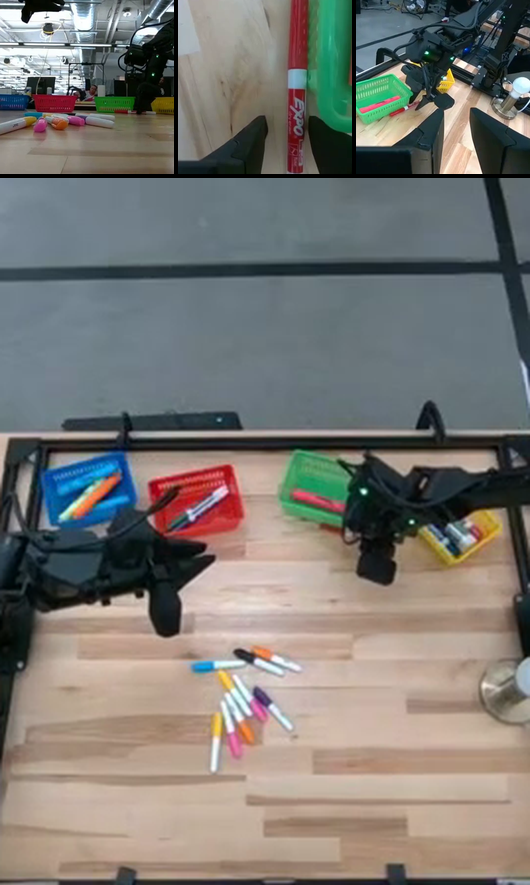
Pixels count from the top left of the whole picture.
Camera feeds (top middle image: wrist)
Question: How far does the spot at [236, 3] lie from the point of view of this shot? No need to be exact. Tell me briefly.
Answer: Depth: 11 cm.

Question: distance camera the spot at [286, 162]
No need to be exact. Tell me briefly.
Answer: Estimated at 11 cm.

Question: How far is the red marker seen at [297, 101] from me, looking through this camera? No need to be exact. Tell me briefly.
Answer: Approximately 10 cm.

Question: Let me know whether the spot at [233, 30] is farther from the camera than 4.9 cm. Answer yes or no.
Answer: yes

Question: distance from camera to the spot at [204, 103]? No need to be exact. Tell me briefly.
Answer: Close to 11 cm.

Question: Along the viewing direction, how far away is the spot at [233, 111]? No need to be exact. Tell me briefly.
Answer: Estimated at 11 cm.

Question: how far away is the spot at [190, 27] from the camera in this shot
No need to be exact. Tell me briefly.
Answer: I'd say 11 cm.

